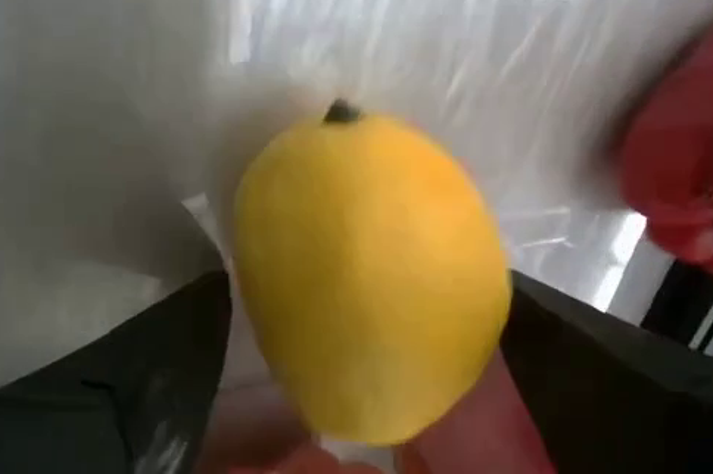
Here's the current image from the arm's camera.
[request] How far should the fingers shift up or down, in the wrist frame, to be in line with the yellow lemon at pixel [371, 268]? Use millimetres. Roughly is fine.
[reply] up by 22 millimeters
